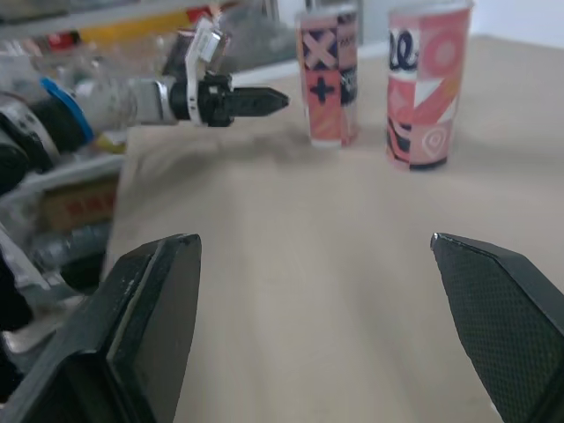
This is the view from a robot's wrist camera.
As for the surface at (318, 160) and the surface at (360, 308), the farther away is the surface at (318, 160).
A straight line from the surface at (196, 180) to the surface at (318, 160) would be 15 centimetres long.
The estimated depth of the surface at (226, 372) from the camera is 20 centimetres.
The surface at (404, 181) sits 34 centimetres from the camera.
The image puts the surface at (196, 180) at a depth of 41 centimetres.
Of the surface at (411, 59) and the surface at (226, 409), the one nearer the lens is the surface at (226, 409).
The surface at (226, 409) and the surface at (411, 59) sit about 30 centimetres from each other.
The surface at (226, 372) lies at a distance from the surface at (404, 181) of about 24 centimetres.
